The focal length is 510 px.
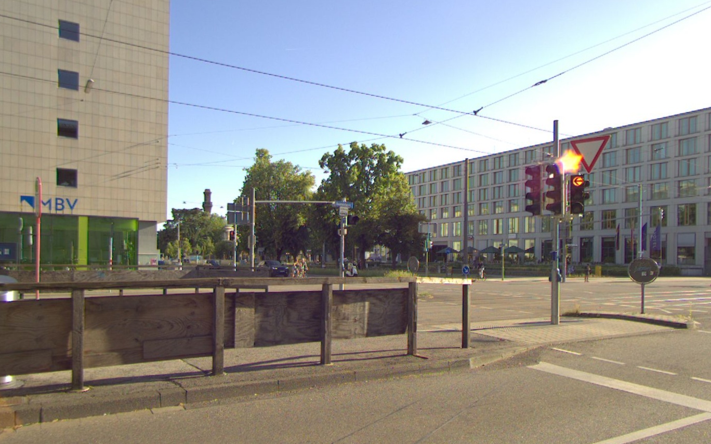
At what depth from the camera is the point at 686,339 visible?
387 inches

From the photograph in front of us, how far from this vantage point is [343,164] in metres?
67.4

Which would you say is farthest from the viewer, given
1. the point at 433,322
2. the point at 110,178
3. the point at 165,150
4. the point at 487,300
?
the point at 165,150

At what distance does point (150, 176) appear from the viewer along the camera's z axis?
1496 inches

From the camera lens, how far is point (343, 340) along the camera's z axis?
26.7 feet

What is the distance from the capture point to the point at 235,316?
228 inches

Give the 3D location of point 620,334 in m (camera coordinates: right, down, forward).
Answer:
(5.05, 2.08, 10.02)

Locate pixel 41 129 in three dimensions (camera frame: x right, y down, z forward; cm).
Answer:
(-2144, -608, 3410)

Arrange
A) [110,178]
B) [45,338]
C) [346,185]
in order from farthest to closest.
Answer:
1. [346,185]
2. [110,178]
3. [45,338]

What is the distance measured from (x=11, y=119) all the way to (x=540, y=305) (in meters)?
34.4

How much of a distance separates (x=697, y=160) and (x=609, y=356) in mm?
83117

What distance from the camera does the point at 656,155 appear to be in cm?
8161

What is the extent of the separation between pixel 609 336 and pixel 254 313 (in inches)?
276

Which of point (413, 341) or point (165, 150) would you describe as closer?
point (413, 341)

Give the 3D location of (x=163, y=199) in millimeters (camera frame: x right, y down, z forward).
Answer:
(-14712, -1626, 38368)

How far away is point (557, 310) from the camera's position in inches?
566

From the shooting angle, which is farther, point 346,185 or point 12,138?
point 346,185

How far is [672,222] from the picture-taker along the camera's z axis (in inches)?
3121

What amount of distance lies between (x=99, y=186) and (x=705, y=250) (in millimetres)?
78964

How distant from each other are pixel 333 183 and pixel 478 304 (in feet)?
172

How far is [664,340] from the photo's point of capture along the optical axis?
31.2ft

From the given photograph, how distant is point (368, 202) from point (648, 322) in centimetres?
5185

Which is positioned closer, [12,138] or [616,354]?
[616,354]
